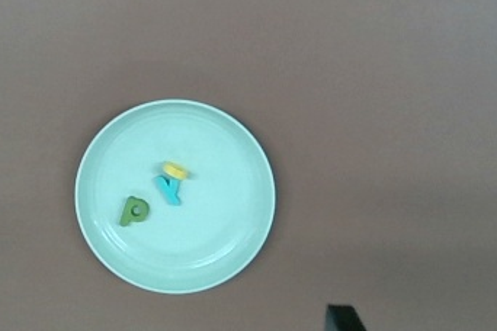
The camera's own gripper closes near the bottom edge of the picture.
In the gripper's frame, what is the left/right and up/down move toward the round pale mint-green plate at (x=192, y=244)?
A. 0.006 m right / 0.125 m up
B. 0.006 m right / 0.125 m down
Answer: B
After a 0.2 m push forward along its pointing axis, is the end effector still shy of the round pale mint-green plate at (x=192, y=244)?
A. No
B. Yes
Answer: B
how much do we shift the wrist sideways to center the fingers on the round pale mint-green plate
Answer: 0.006 m right.
